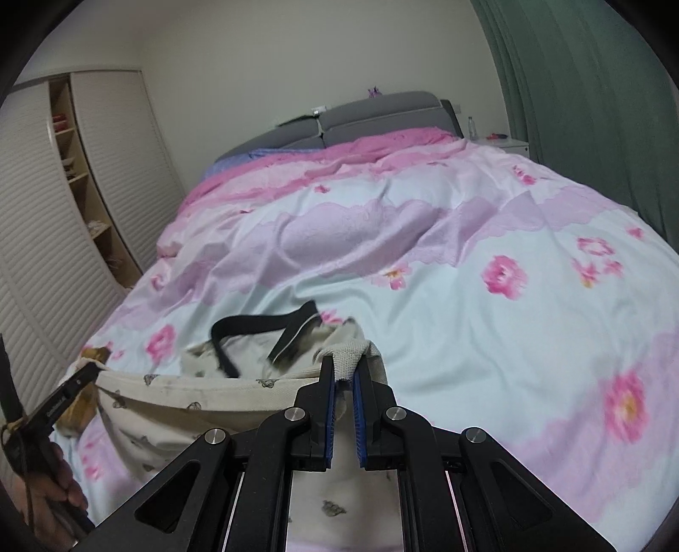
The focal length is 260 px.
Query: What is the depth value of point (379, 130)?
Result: about 146.1 cm
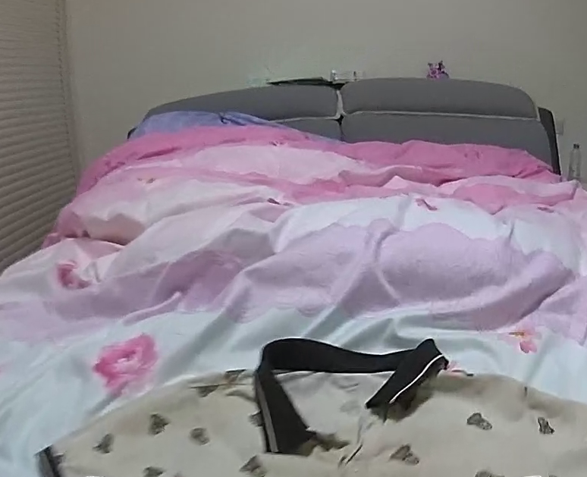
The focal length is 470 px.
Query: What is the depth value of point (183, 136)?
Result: about 135.9 cm
